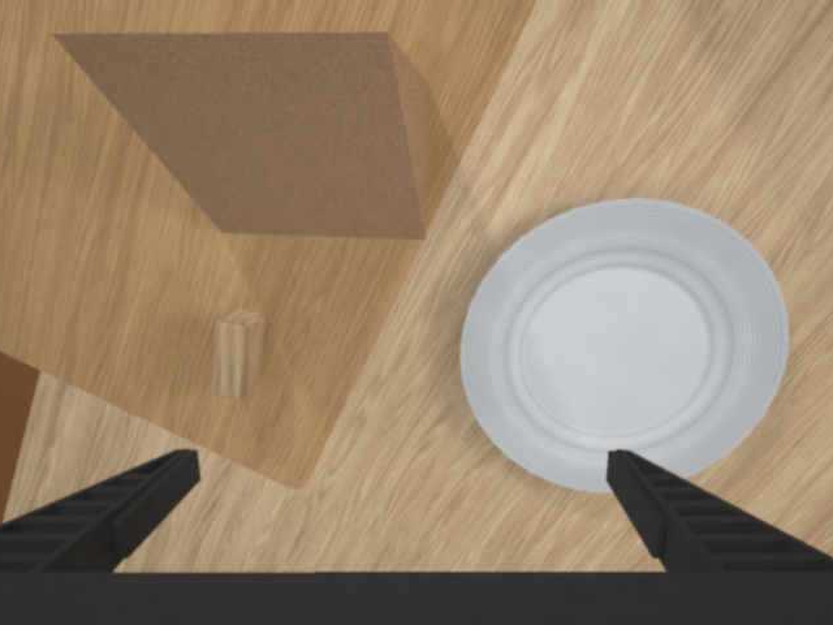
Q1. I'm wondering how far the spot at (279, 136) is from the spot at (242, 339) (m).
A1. 0.156

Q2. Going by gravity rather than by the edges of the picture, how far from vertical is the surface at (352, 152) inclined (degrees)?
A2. 43

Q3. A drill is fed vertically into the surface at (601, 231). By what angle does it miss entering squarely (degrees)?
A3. 10

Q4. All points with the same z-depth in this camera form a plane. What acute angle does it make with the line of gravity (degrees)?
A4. 70

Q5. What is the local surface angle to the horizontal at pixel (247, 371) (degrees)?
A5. 89

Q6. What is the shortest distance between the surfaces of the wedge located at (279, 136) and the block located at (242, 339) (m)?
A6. 0.060

